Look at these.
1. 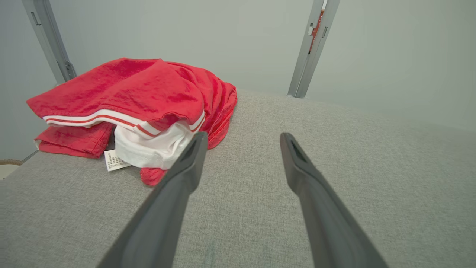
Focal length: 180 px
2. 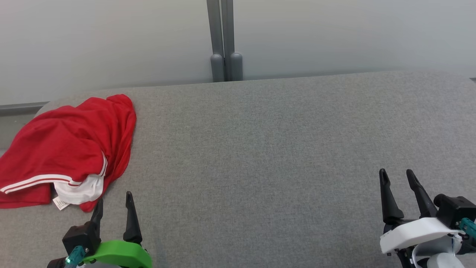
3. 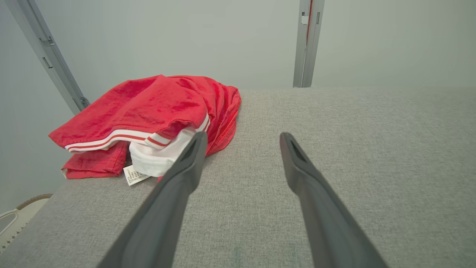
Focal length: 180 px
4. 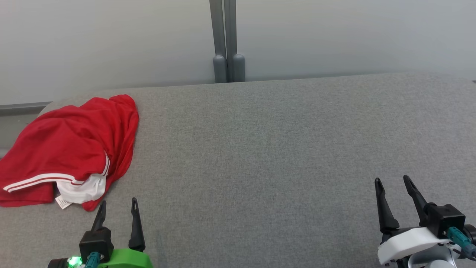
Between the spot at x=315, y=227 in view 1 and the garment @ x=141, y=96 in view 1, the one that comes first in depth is the spot at x=315, y=227 in view 1.
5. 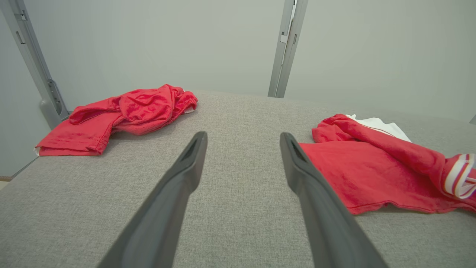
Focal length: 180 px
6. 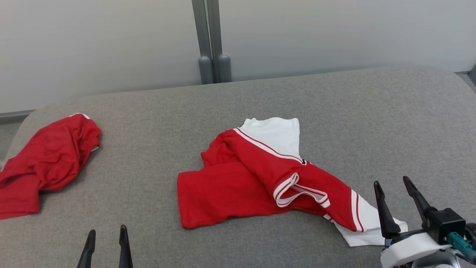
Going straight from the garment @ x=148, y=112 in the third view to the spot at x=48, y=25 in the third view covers 34.8 inches.
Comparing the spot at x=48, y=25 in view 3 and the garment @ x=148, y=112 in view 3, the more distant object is the spot at x=48, y=25 in view 3.
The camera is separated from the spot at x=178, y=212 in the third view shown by 2.7 inches.
